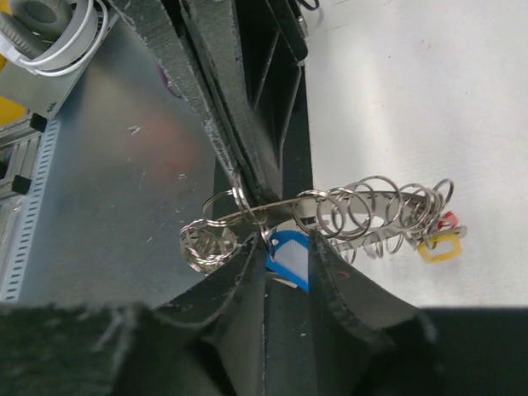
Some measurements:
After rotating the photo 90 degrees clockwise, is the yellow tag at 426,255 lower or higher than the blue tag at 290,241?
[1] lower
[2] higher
1
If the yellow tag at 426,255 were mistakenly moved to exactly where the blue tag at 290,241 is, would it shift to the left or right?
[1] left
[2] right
1
